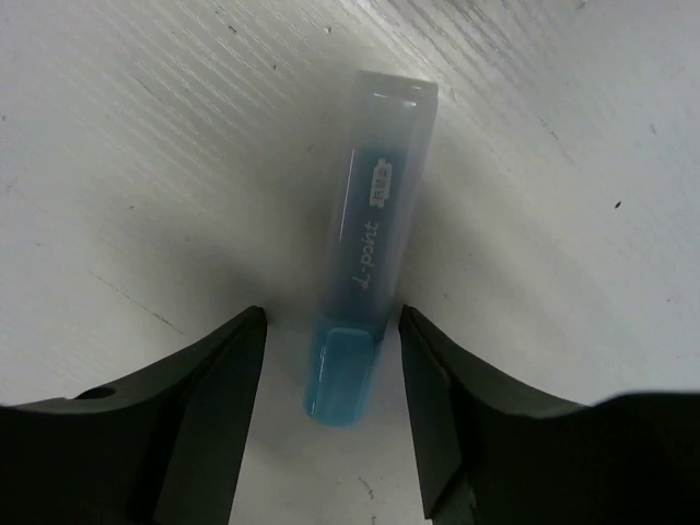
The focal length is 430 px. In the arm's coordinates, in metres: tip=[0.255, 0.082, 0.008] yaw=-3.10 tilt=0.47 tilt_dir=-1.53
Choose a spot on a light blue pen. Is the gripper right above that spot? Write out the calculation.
Light blue pen: pixel (392, 108)
Spot straight below the gripper: (332, 316)
Gap right in the image: about 0.018 m
Gap up in the image: about 0.068 m
Image right, in the arm's axes = (cos(yaw), sin(yaw)) = (cos(-3.10), sin(-3.10)) = (-0.999, -0.042)
Image up, in the arm's axes = (-sin(yaw), cos(yaw)) = (0.042, -0.999)
Move = gap right * image right + gap up * image up = 0.018 * (-0.999, -0.042) + 0.068 * (0.042, -0.999) = (-0.015, -0.069) m
Goal = tip + move = (0.255, 0.082) + (-0.015, -0.069) = (0.240, 0.013) m
Distance to move = sqrt((-0.015)^2 + (-0.069)^2) = 0.071 m
Lined up (within 0.02 m)? 0.071 >= 0.02, so no
